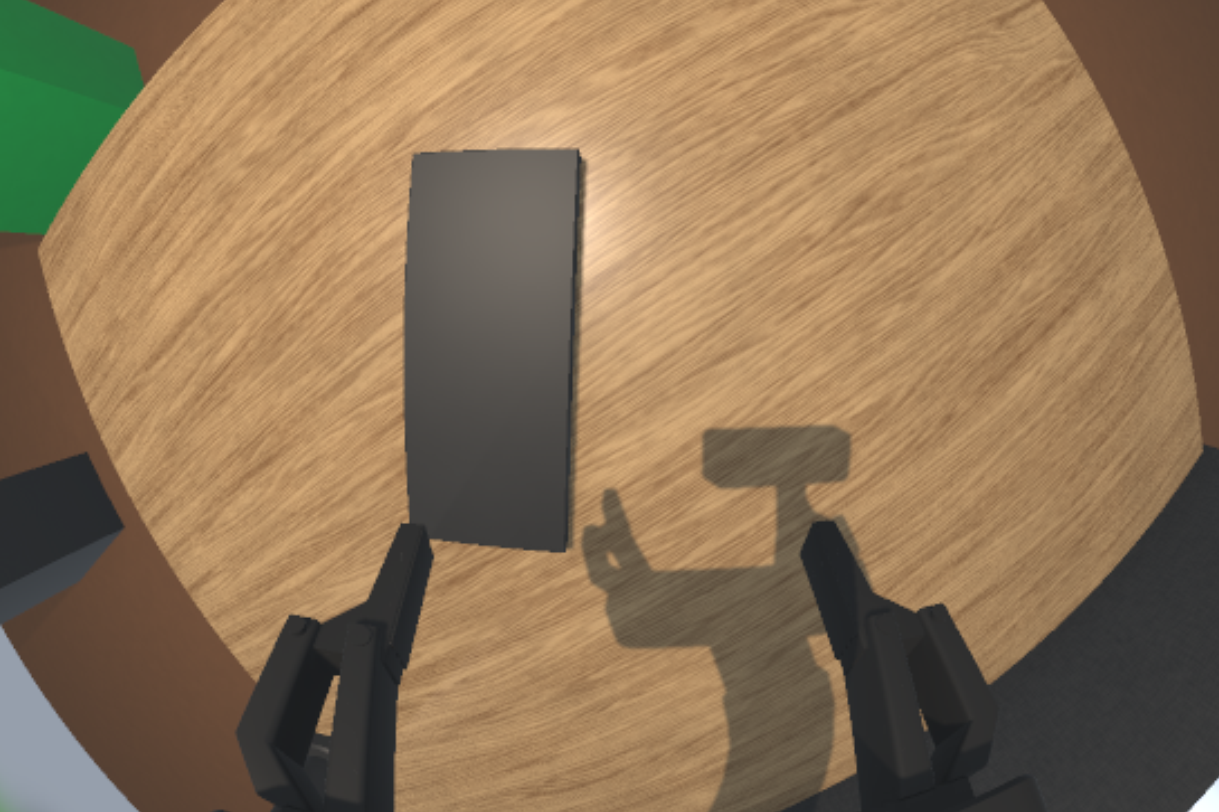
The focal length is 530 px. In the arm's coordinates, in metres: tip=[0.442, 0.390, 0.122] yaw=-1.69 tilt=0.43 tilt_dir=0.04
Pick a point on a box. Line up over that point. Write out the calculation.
Box: at (490, 345)
Spot straight below the gripper: (622, 397)
Gap right in the image ≈ -0.079 m
Gap up in the image ≈ 0.033 m
Image right, in the arm's axes = (cos(yaw), sin(yaw)) = (cos(-1.69), sin(-1.69)) = (-0.119, -0.993)
Image up, in the arm's axes = (-sin(yaw), cos(yaw)) = (0.993, -0.119)
Move = gap right × image right + gap up × image up = -0.079 × (-0.119, -0.993) + 0.033 × (0.993, -0.119) = (0.042, 0.075) m
New position = tip + move = (0.442, 0.390) + (0.042, 0.075) = (0.484, 0.465) m
Length of the move = √(0.042² + 0.075²) = 0.086 m
Lined up before moving (within 0.02 m)? 0.086 ≥ 0.02, so no
